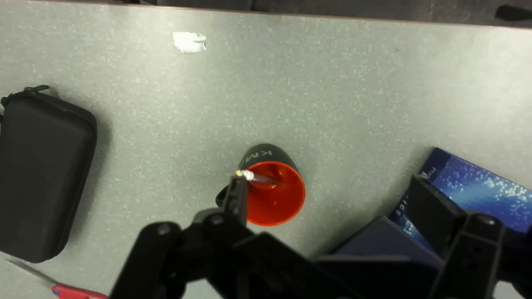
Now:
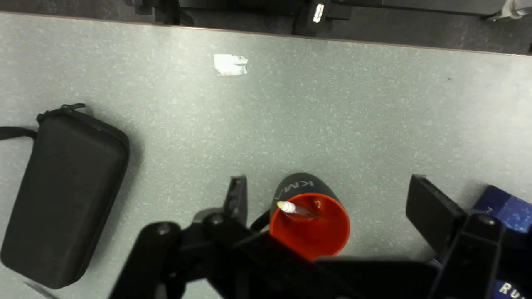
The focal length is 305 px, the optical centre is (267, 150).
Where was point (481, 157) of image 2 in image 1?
[427, 122]
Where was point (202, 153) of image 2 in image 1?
[169, 129]
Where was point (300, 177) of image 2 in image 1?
[262, 148]
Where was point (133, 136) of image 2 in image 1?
[100, 115]
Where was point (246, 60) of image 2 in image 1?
[204, 37]
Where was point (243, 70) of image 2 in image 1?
[202, 47]
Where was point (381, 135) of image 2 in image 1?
[337, 105]
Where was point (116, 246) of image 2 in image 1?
[94, 221]
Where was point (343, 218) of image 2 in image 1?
[300, 184]
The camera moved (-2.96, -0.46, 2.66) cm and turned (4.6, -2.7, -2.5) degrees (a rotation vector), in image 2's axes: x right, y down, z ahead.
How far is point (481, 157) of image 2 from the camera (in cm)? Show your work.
Match in image 1: (427, 122)
Lens distortion: small
Corrected for the turn = (427, 122) rotated by (-4.6, 2.7, 2.5) degrees = (446, 154)
Parallax in x = 446 - 481 = -35 px
Pixels from centre = 446 - 267 = 179 px
Depth = (focal length * move right - pixels from centre * move ahead) / parallax = (305 * (-2.96) - 179 * 2.66) / (-35) = (-902.8 - 476.14) / (-35) = -1378.94 / (-35) = 39.4 cm
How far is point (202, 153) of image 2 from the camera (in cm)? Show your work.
Match in image 1: (169, 129)
Lens distortion: small
Corrected for the turn = (169, 129) rotated by (-4.6, 2.7, 2.5) degrees = (185, 150)
Parallax in x = 185 - 202 = -17 px
Pixels from centre = 185 - 267 = -82 px
Depth = (focal length * move right - pixels from centre * move ahead) / parallax = (305 * (-2.96) - (-82) * 2.66) / (-17) = (-902.8 - (-218.12)) / (-17) = -684.68 / (-17) = 40.3 cm
